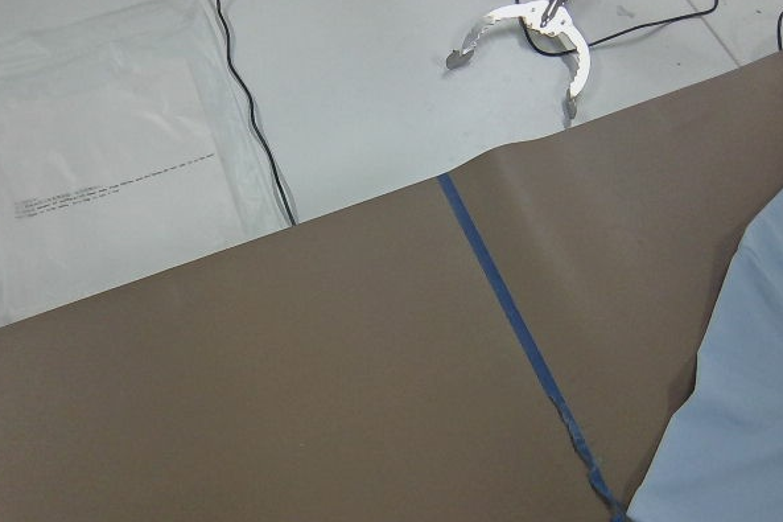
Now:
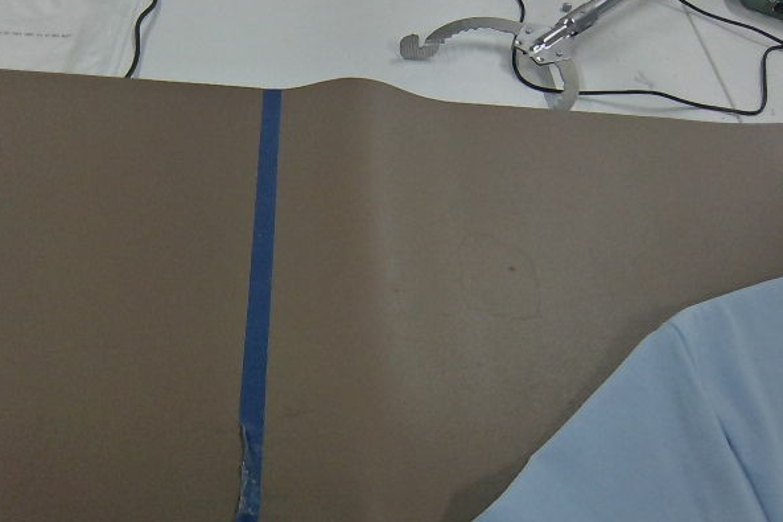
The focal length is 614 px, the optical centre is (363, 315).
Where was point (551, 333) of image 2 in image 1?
[679, 277]
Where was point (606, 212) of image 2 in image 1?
[677, 181]
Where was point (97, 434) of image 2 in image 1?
[483, 430]
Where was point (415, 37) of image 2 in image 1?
[456, 52]
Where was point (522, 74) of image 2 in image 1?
[538, 46]
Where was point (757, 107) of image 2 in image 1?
[713, 4]
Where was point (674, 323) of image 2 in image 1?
[744, 245]
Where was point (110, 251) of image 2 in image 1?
[422, 328]
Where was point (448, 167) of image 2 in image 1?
[573, 188]
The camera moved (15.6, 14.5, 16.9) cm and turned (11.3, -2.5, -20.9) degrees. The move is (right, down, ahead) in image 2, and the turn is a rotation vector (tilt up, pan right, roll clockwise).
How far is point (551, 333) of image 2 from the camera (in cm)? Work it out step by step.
Match in image 1: (679, 277)
Lens distortion: small
Without the rotation = (679, 277) rotated by (-11.3, 2.5, 20.9) degrees = (692, 523)
Disparity in y = 523 - 333 = 190 px
Pixels from centre = 523 - 315 = 208 px
Depth = (focal length · move down - pixels from centre · move ahead) / disparity = (614 · 14.5 - 208 · 16.9) / 190 = (8903 - 3515.2) / 190 = 5387.8 / 190 = 28.4 cm
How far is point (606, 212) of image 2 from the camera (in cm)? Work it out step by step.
Match in image 1: (677, 181)
Lens distortion: small
Without the rotation = (677, 181) rotated by (-11.3, 2.5, 20.9) degrees = (715, 427)
Disparity in y = 427 - 212 = 215 px
Pixels from centre = 427 - 315 = 112 px
Depth = (focal length · move down - pixels from centre · move ahead) / disparity = (614 · 14.5 - 112 · 16.9) / 215 = (8903 - 1892.8) / 215 = 7010.2 / 215 = 32.6 cm
